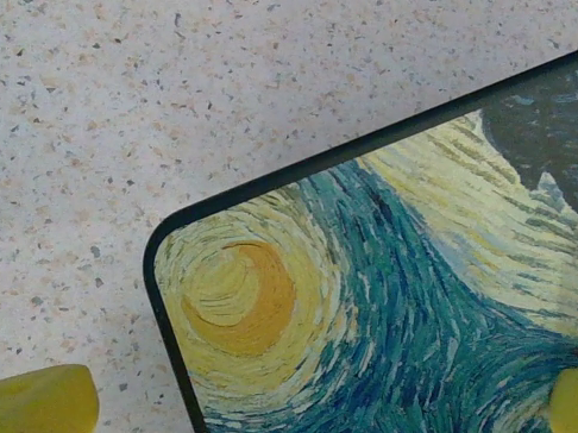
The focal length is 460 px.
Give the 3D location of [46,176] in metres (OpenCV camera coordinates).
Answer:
(-0.093, -0.015, 0.182)

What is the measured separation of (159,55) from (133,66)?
0.038ft

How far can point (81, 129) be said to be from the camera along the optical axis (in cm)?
18.7

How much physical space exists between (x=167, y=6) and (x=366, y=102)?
0.096 meters

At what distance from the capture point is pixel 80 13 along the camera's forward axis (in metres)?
0.195

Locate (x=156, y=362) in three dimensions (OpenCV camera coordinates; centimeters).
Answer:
(-5.0, 5.6, 17.8)

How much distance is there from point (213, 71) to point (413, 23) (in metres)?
0.100

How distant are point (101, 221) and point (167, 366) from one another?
61 millimetres

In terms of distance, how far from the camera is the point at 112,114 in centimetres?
19.0

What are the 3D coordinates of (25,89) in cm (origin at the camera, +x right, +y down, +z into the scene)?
(-10.3, -4.9, 18.6)

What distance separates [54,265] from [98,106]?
2.55 inches

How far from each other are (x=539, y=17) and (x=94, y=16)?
21.7 centimetres

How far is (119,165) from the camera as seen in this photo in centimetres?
18.8

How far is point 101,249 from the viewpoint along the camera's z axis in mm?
181

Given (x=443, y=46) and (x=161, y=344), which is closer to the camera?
(x=161, y=344)

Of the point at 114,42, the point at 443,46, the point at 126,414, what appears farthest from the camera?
the point at 443,46

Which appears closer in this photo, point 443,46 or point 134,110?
point 134,110

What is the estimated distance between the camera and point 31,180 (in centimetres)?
18.1

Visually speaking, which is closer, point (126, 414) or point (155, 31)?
point (126, 414)

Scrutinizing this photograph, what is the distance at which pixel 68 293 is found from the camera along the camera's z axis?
17.7cm

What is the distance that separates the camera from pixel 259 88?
0.665 ft

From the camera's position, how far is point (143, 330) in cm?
18.0

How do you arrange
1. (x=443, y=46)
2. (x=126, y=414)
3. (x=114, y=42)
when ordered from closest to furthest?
(x=126, y=414) < (x=114, y=42) < (x=443, y=46)
